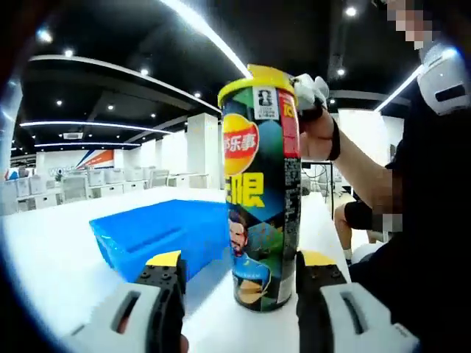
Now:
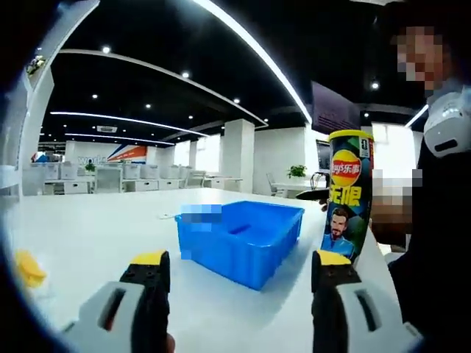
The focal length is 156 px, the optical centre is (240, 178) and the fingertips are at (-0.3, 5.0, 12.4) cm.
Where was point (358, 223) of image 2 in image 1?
[267, 236]
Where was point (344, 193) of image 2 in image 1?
[234, 186]
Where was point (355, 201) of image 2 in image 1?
[255, 198]
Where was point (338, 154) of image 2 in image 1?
[224, 122]
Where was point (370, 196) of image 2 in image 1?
[289, 188]
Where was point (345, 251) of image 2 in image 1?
[255, 274]
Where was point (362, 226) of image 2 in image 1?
[278, 239]
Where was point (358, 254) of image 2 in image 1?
[281, 279]
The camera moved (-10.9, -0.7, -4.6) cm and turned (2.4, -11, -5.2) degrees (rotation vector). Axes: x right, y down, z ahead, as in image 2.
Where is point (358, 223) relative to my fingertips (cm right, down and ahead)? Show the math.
Match in image 1: (267, 236)
Lens distortion: too large to triangulate
Estimated depth ≈ 14.4 cm
Right of the camera ≈ 14.4 cm
Down from the camera ≈ 5.5 cm
From the fingertips = (right, down, depth) − fingertips = (14.4, 5.5, 14.4) − (-0.3, 5.0, 12.4) = (14.7, 0.5, 2.0) cm
Would the fingertips close on that exact spot? no
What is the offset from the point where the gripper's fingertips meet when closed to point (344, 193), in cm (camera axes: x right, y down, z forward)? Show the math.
Match in image 1: (234, 186)
Lens distortion: too large to triangulate
Estimated depth ≈ 15.7 cm
Right of the camera ≈ 12.5 cm
Down from the camera ≈ 1.8 cm
From the fingertips = (right, down, depth) − fingertips = (12.5, 1.8, 15.7) − (-0.3, 5.0, 12.4) = (12.8, -3.2, 3.3) cm
Would the fingertips close on that exact spot? no
